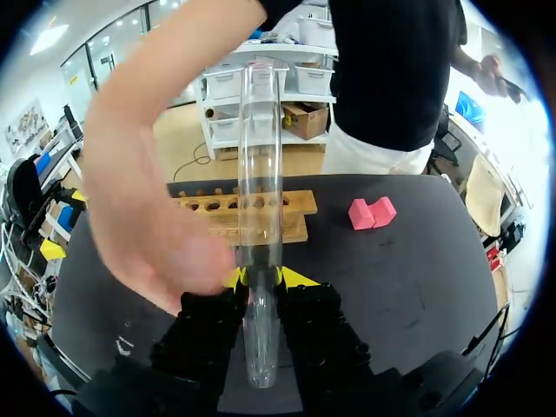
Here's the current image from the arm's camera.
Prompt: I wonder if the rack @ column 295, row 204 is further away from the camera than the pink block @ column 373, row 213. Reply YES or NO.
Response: NO.

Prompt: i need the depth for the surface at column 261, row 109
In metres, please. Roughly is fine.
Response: ~0.10 metres.

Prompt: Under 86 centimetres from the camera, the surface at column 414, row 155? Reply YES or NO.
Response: YES.

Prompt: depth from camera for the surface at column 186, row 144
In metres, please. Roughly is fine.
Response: ~1.88 metres.

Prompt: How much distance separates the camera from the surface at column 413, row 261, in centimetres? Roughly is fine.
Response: ~25 centimetres.

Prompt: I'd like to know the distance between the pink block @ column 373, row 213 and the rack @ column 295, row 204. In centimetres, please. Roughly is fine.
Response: ~18 centimetres.

